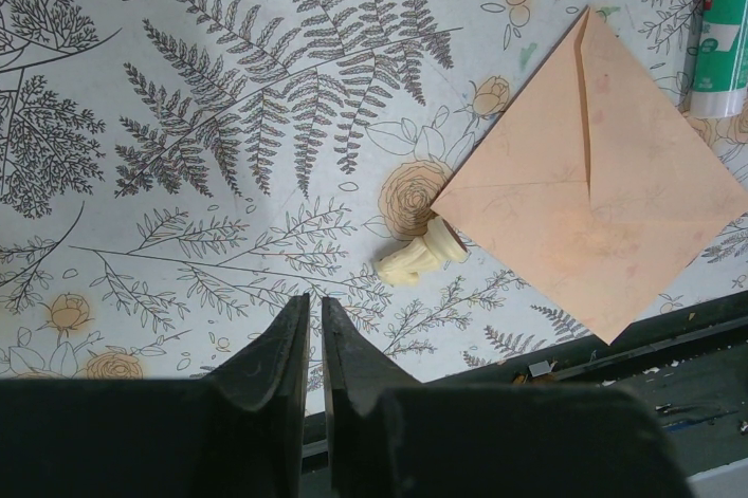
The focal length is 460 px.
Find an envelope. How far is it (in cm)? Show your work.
Location: (594, 194)
Opposite edges: (529, 283), (672, 103)
Span in the image = sqrt((672 - 529)^2 + (283 - 103)^2) = 230 px
Actual span: about 11.2 cm
Depth = focal length * actual span / span in the image = 460 * 11.2 / 230 = 22.4 cm
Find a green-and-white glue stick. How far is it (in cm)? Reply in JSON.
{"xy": [731, 17], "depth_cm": 19.8}
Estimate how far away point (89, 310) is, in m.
0.213
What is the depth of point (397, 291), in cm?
24.0
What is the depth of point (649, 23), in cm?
20.9
